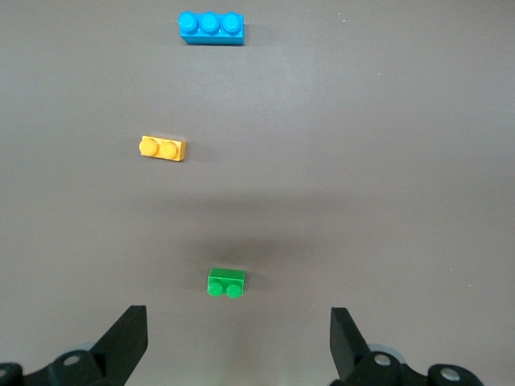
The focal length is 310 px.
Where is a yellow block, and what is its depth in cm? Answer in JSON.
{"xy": [159, 148], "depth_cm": 49.7}
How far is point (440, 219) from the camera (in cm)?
56.7
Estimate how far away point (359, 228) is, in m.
0.571
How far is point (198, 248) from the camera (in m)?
0.579
